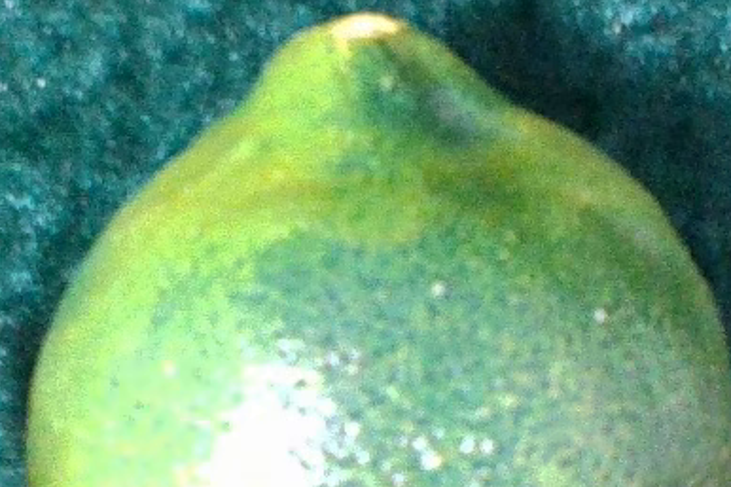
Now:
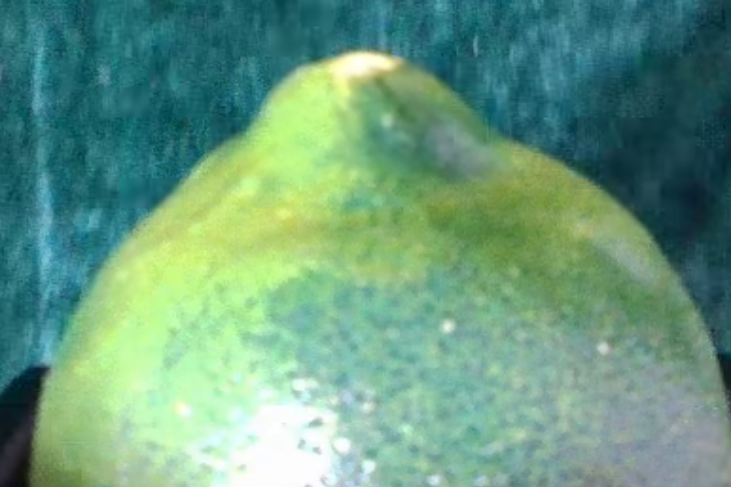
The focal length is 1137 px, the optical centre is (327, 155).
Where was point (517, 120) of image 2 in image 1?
hidden
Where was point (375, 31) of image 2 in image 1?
hidden
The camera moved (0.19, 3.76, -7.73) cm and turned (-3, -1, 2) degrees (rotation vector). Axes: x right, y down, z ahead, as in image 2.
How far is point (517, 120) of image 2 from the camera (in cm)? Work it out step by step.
In image 1: hidden, so can't triangulate
Estimated depth ≈ 21.7 cm
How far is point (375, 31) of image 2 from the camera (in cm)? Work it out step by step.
In image 1: hidden, so can't triangulate
Estimated depth ≈ 21.1 cm
